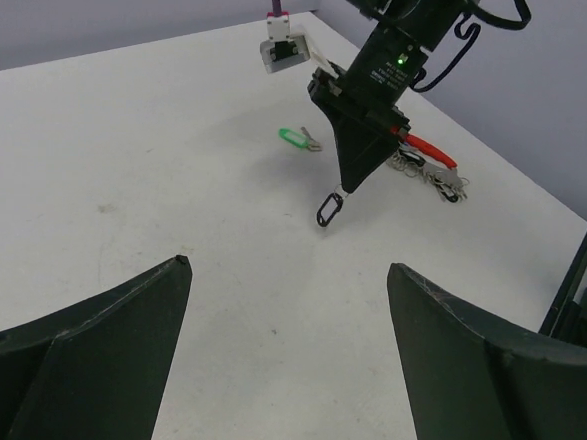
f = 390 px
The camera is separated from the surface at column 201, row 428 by 32.6 cm.
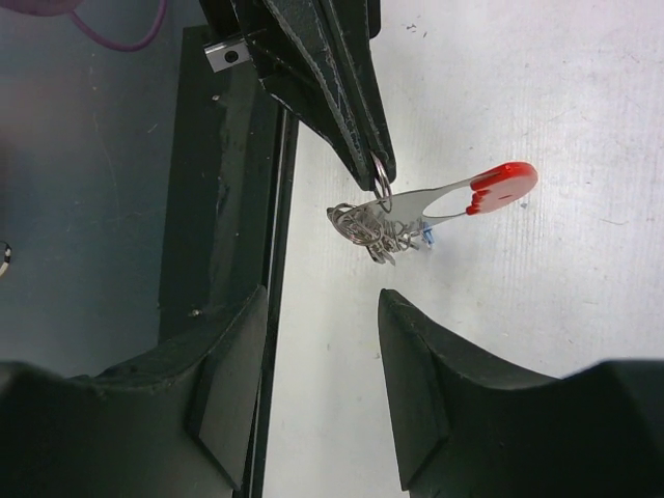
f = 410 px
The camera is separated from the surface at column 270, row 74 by 17.5 cm.
